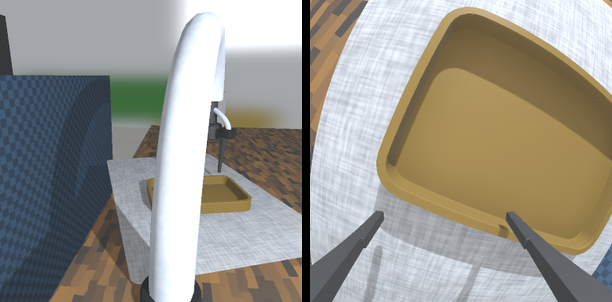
How far is it from the point at [422, 191] over to the tray at pixel [507, 135]? Answer in centimetres. Answer in JSON.
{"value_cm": 8.9}
How far back from the lens is the tray at pixel [507, 135]? Answer in centimetres. Answer in JSON.
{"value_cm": 16.0}
Length of the straight line joining the point at [437, 153] and the point at [382, 41]? Answer in centimetres. Answer in JSON.
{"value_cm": 12.3}
Next, the distance between the point at [484, 290] and the point at [472, 196]. Answer in centimetres. Answer in JSON.
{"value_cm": 14.0}
What's the straight distance from the point at [433, 123] over to the point at [315, 236]? Answer in centimetres. Answer in JSON.
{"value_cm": 20.7}
